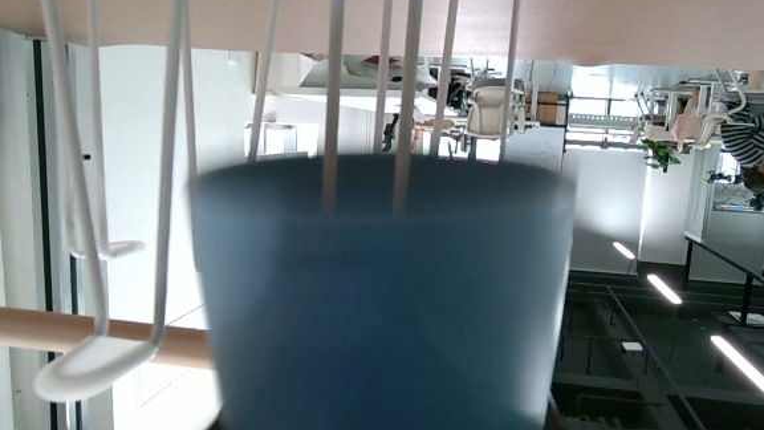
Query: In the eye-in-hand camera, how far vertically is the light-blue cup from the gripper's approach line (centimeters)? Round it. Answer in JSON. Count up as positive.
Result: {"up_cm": 5}
